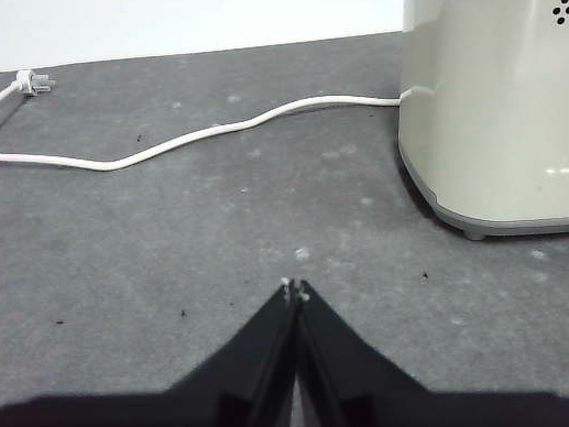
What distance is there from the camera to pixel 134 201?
16.04 inches

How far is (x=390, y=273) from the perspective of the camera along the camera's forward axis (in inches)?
12.15

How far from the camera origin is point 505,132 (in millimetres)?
269

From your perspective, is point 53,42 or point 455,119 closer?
point 455,119

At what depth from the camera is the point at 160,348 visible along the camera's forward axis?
279 mm

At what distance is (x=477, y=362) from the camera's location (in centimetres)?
25.0

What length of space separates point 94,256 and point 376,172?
226 mm

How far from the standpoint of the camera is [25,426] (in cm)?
5.4

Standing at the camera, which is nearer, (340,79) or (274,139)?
(274,139)

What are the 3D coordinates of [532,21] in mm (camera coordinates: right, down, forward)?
(118, -92, 234)

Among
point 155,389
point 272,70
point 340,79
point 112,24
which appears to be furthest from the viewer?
point 112,24

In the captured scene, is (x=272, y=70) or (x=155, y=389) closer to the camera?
(x=155, y=389)

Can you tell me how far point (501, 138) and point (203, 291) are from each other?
197mm

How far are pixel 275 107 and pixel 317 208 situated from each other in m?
0.204

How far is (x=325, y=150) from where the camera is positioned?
1.476ft

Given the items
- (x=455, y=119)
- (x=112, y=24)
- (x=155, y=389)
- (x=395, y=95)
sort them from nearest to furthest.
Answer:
1. (x=155, y=389)
2. (x=455, y=119)
3. (x=395, y=95)
4. (x=112, y=24)

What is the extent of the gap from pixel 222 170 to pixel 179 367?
207mm

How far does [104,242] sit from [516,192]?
0.914 ft

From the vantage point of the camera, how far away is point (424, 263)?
0.313 meters

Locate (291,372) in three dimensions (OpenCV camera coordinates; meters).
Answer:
(0.002, 0.037, 0.117)

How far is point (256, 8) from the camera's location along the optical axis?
2.329 feet

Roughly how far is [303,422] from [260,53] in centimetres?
56.9

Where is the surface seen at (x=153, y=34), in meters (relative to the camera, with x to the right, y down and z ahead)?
(-0.189, -0.259, 0.721)
